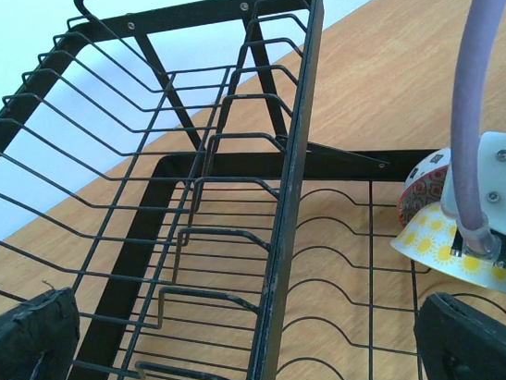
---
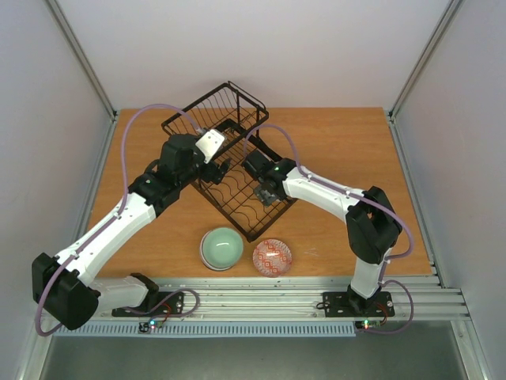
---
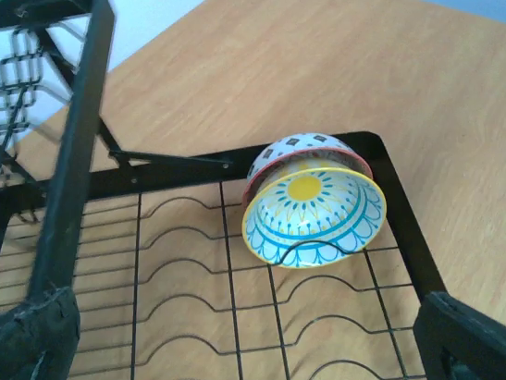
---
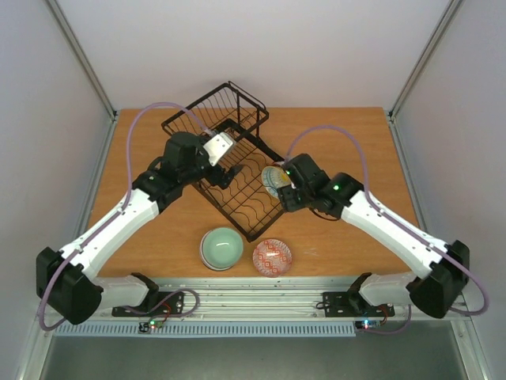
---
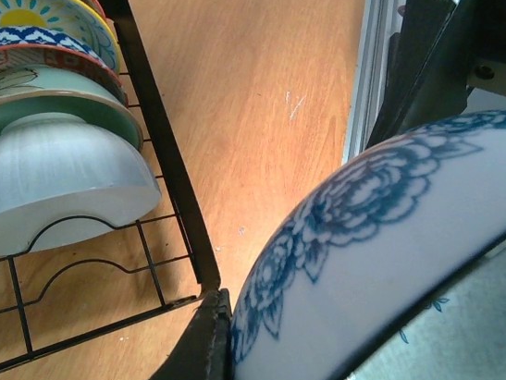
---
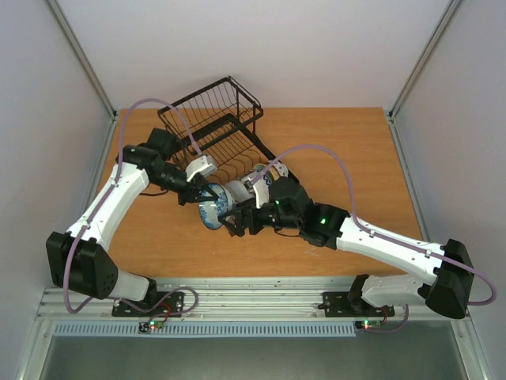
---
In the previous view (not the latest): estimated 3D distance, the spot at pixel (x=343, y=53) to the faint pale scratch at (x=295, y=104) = 134 millimeters
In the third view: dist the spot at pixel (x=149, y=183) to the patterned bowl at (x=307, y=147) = 185 millimeters
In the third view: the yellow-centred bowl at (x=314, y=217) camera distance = 362 millimeters
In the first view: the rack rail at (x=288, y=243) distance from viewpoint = 142 millimeters
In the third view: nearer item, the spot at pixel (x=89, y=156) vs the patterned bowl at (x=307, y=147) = the spot at pixel (x=89, y=156)
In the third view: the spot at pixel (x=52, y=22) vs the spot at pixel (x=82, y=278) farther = the spot at pixel (x=82, y=278)
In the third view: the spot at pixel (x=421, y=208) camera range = 386 millimeters
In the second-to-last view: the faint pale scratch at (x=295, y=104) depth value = 433 millimeters
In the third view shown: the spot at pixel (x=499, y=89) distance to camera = 469 millimeters
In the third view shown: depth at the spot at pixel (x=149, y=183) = 385 millimeters
